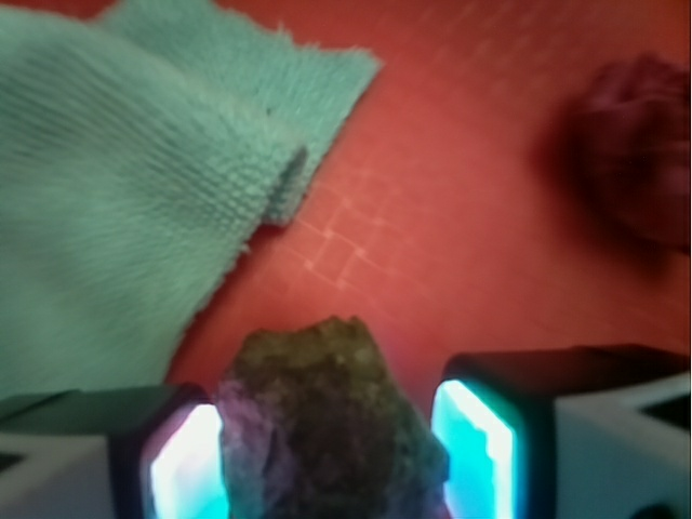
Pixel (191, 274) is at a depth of 109 mm.
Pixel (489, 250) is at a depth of 118 mm.
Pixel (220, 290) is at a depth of 111 mm.
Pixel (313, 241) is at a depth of 114 mm.
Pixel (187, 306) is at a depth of 109 mm.
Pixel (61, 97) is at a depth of 103 mm.
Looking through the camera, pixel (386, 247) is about 116 mm away.
